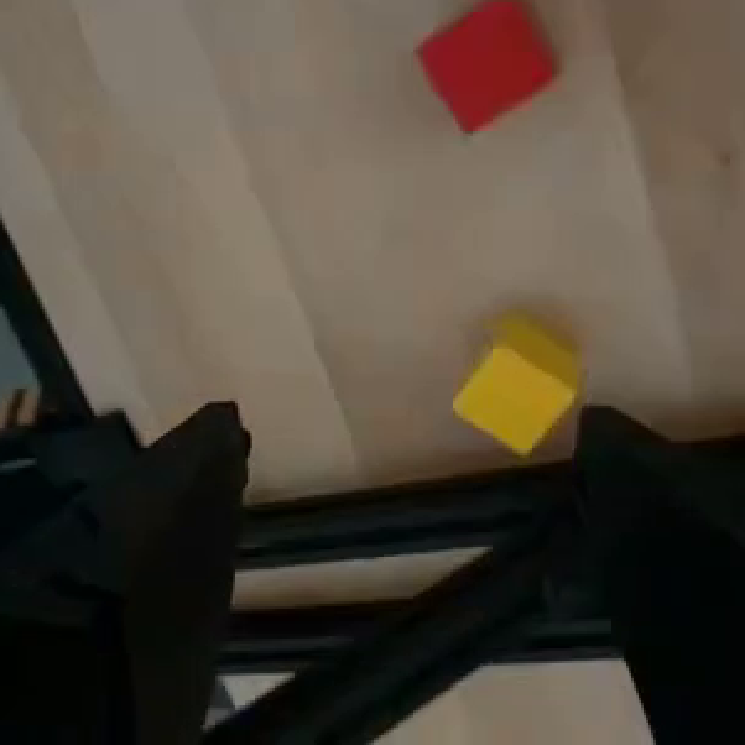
* **object width the yellow block at pixel (518, 394):** 3.0 cm
* **true distance the yellow block at pixel (518, 394) to the red block at pixel (486, 55):** 10.5 cm
* **required jaw opening for the red block at pixel (486, 55):** 3.2 cm
